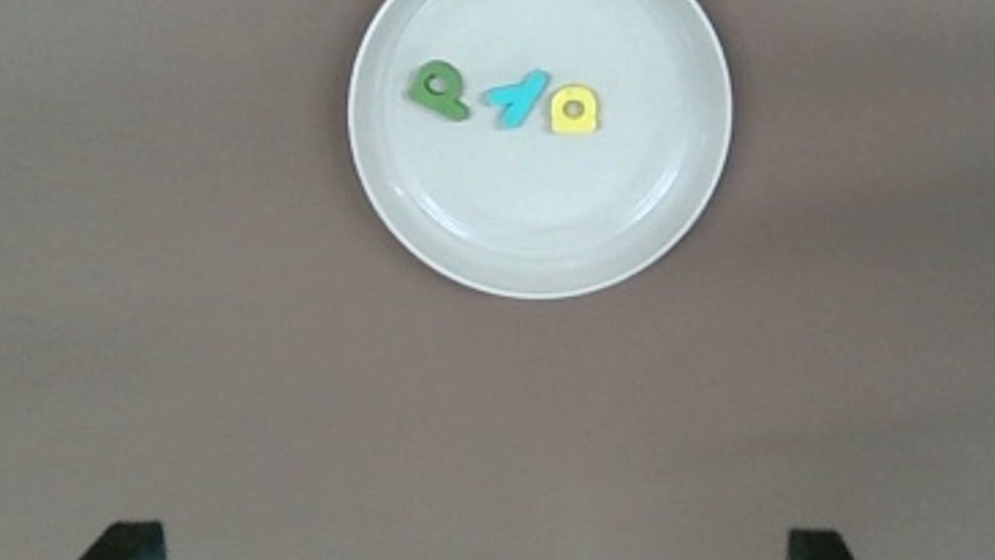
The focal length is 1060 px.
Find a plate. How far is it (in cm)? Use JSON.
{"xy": [539, 85], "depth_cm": 55.6}
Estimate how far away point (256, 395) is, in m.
0.61
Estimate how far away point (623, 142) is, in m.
0.57
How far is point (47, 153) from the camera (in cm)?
56.2
